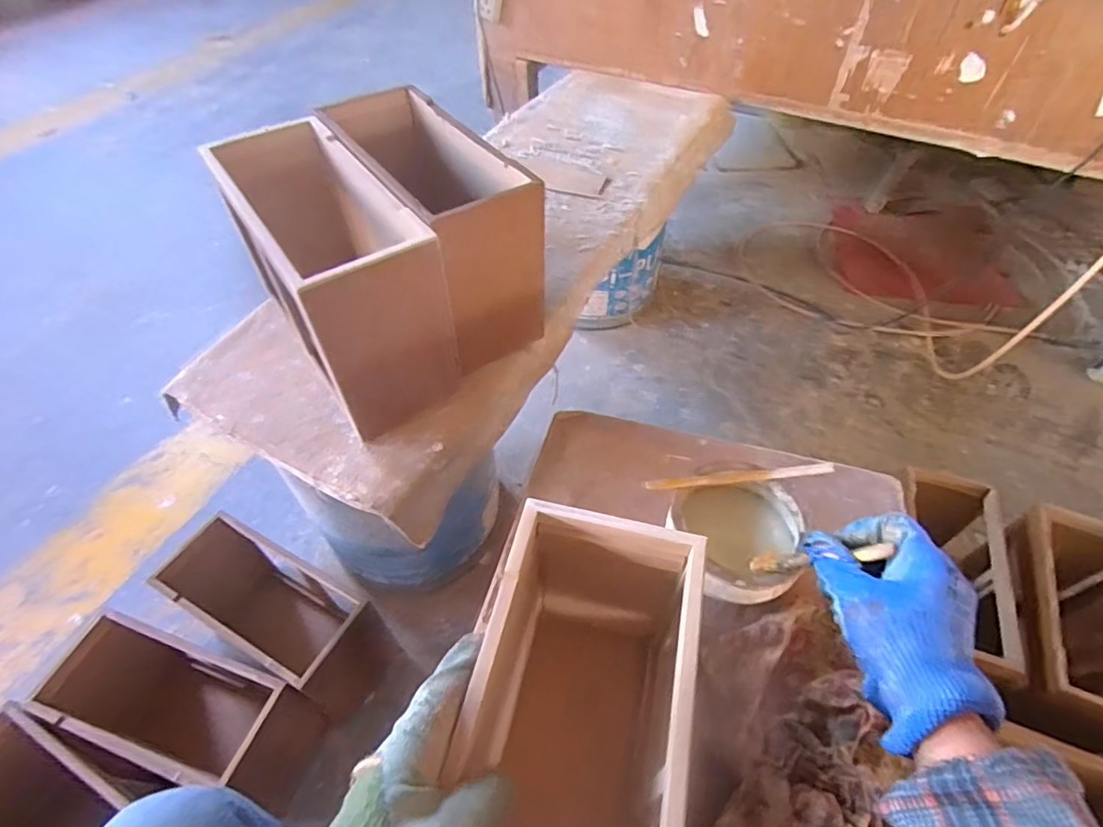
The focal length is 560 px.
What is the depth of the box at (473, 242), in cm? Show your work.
Edges: (394, 88), (537, 340)
Actual size: about 35.5 cm
Size in the image = sqrt((537 - 394)^2 + (340 - 88)^2) = 290 px
Distance from the camera = focal length * actual size / size in the image = 560 * 35.5 / 290 = 68.6 cm
